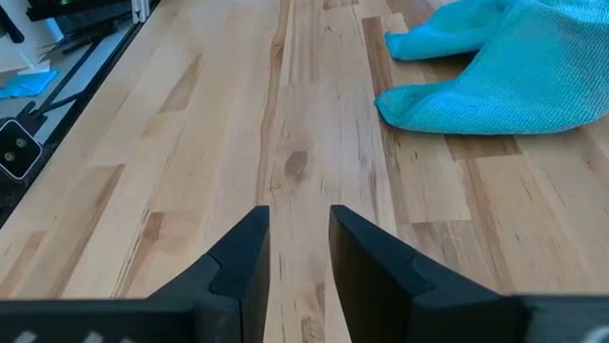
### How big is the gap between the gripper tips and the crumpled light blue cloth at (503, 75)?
0.241 meters

